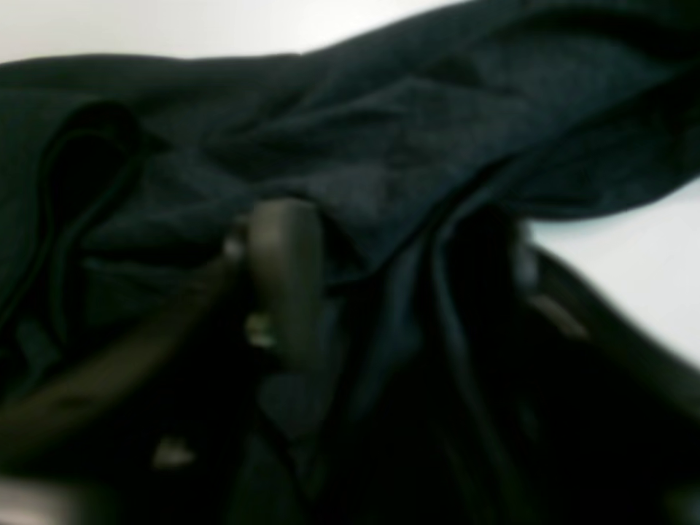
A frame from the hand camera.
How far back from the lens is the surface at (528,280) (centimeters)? About 7.7 centimeters.
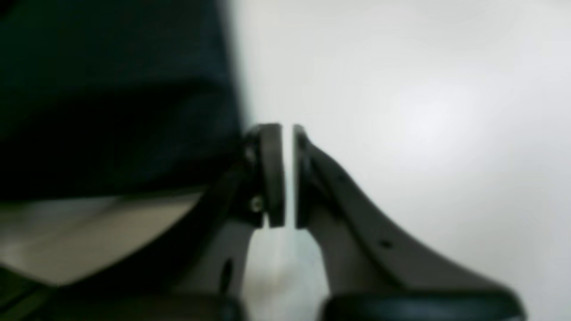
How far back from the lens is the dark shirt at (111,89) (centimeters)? About 13.3 centimeters.
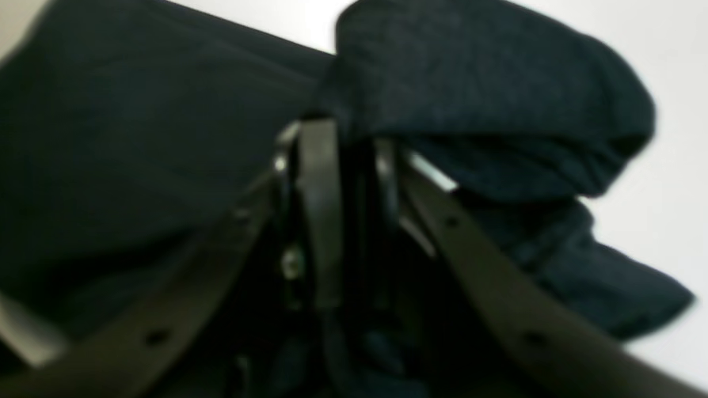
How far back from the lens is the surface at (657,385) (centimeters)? About 5.0 centimeters.
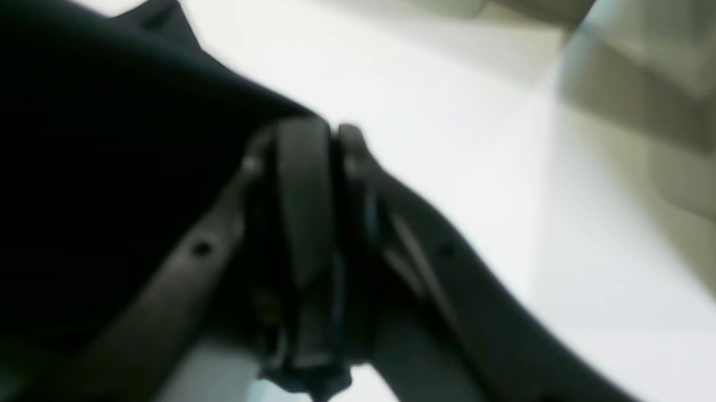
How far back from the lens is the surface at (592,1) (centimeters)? About 62.8 centimeters.
